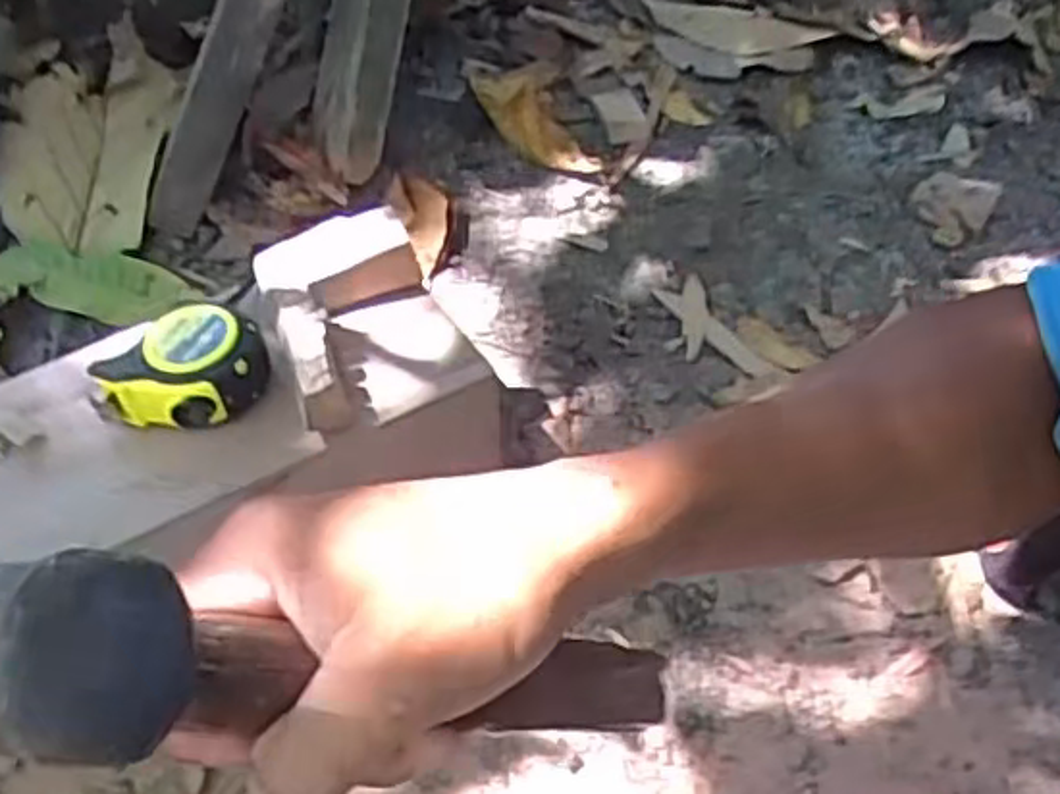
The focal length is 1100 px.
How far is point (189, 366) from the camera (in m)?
0.694
